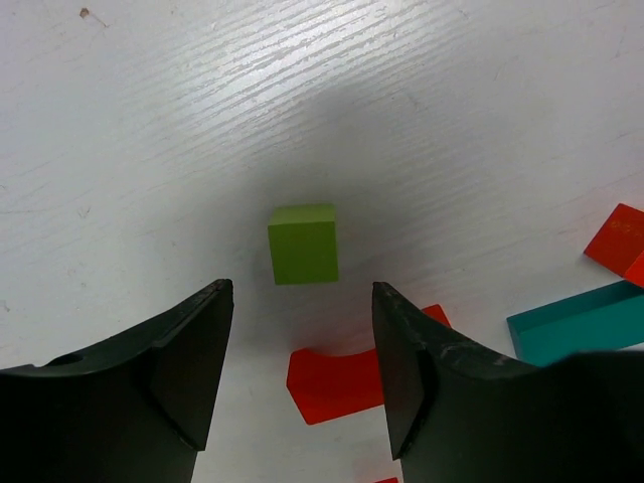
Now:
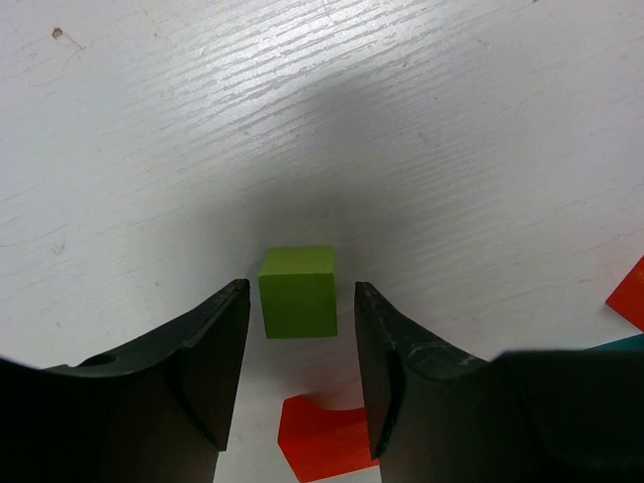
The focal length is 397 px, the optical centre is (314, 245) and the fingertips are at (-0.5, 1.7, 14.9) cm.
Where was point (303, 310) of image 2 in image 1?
[308, 258]
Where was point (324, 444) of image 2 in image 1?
[331, 386]
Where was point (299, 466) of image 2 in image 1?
[307, 409]
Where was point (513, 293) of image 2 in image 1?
[499, 245]
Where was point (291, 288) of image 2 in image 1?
[297, 237]
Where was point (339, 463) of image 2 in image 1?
[347, 404]
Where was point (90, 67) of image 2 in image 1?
[113, 44]
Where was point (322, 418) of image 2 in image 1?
[329, 364]
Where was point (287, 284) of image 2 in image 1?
[292, 234]
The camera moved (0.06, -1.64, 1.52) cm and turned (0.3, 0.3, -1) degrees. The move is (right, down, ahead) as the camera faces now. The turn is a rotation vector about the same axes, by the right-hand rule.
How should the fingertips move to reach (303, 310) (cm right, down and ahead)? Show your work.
Match in image 1: (308, 258)
Lens distortion: small
With the camera's turn undone = (308, 258) rotated by (-0.3, -0.3, 1) degrees = (306, 260)
Shift in y = 260 - 310 = -50 px
Pixels from centre = 260 - 245 = 15 px
Depth = (focal length * move down - pixels from centre * move ahead) / shift = (397 * (-1.64) - 15 * 1.52) / (-50) = (-651.08 - 22.8) / (-50) = -673.88 / (-50) = 13.5 cm
Right of the camera = (x - centre x) * depth / focal length = (303 - 314) * 13.5 / 397 = -0.4 cm
Down from the camera = (y - centre y) * depth / focal length = (310 - 245) * 13.5 / 397 = 2.2 cm
From the fingertips = (right, down, depth) - fingertips = (-0.4, 2.2, 13.5) - (-0.5, 1.7, 14.9) = (0.1, 0.5, -1.4) cm
Is that point where the fingertips would close? yes
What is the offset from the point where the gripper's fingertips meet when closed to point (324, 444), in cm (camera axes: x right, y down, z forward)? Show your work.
Match in image 1: (331, 386)
Lens distortion: small
With the camera's turn undone = (331, 386) rotated by (-0.3, -0.3, 1) degrees = (326, 389)
Shift in y = 389 - 444 = -55 px
Pixels from centre = 389 - 245 = 144 px
Depth = (focal length * move down - pixels from centre * move ahead) / shift = (397 * (-1.64) - 144 * 1.52) / (-55) = (-651.08 - 218.88) / (-55) = -869.96 / (-55) = 15.8 cm
Right of the camera = (x - centre x) * depth / focal length = (324 - 314) * 15.8 / 397 = 0.4 cm
Down from the camera = (y - centre y) * depth / focal length = (444 - 245) * 15.8 / 397 = 7.9 cm
From the fingertips = (right, down, depth) - fingertips = (0.4, 7.9, 15.8) - (-0.5, 1.7, 14.9) = (0.9, 6.2, 0.9) cm
Is that point where the fingertips would close? no
